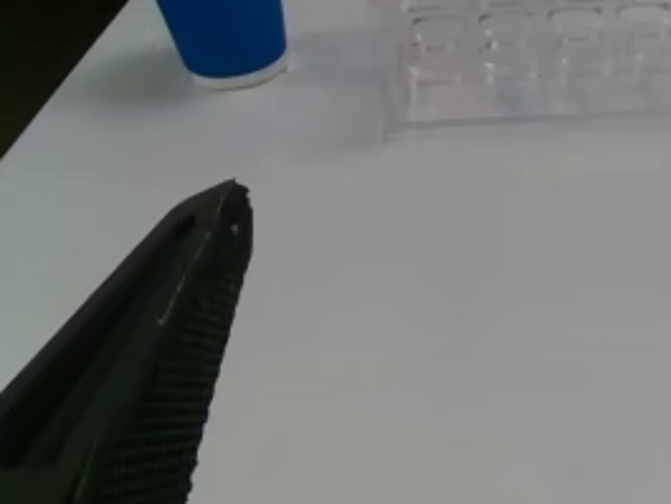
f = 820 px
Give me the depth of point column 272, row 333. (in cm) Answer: 32.6 cm
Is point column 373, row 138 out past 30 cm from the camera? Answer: yes
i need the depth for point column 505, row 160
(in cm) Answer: 38.3 cm
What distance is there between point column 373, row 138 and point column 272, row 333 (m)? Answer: 0.135 m
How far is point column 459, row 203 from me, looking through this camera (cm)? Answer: 36.5 cm
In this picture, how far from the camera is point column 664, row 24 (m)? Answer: 0.362 m
